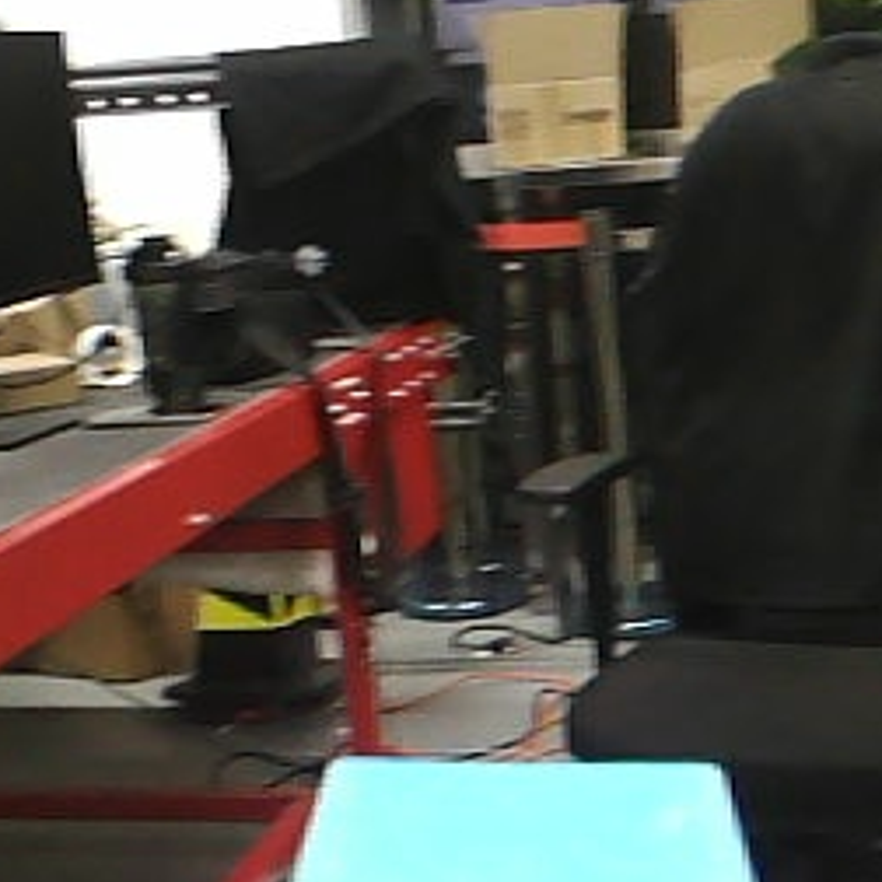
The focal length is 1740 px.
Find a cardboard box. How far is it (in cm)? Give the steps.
Position in the image: (551, 57)
Endpoints: (551, 7), (562, 164)
Apparent size = √((562 − 551)² + (164 − 7)²) = 157 px
Actual size ≈ 28.5 cm
Depth = focal length × actual size / apparent size = 1740 × 28.5 / 157 = 315.9 cm
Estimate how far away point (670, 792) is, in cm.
11.8
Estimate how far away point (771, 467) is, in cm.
219.9
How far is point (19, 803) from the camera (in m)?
2.569
